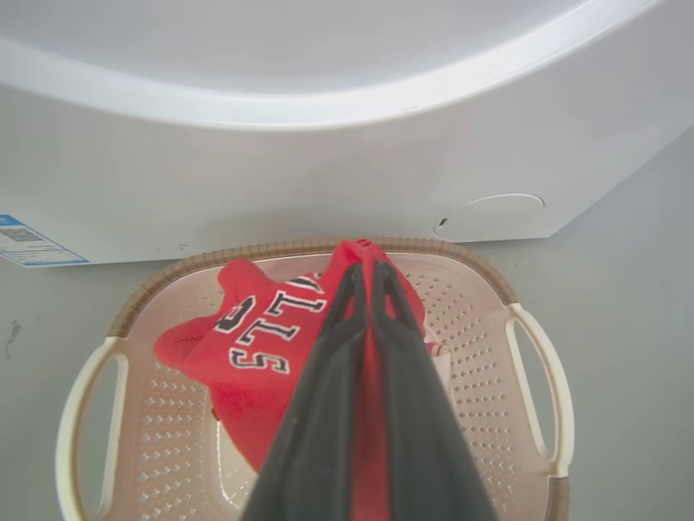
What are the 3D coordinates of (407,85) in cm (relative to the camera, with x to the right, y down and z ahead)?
(3.8, -11.1, 22.2)

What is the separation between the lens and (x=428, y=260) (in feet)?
0.991

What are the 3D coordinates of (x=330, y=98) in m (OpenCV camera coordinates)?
(-0.011, -0.104, 0.230)

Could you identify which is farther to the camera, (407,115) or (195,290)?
(195,290)

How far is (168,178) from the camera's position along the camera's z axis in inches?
10.91

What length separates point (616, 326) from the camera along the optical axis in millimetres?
420

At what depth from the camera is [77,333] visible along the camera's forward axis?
1.357 ft

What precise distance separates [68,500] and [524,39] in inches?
14.58

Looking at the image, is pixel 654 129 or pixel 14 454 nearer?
pixel 654 129

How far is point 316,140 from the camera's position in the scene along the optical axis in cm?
24.5

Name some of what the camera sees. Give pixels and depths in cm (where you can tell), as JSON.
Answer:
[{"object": "basket", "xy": [475, 348], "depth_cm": 31.8}, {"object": "red clothes", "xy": [259, 341]}]

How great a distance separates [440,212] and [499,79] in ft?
0.511

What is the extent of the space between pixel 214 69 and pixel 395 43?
0.350 ft

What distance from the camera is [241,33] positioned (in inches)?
7.65

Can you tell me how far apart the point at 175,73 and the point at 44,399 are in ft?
1.223

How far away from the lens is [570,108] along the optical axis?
0.734 ft

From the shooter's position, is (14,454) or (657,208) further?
(657,208)

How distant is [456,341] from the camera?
1.132 feet
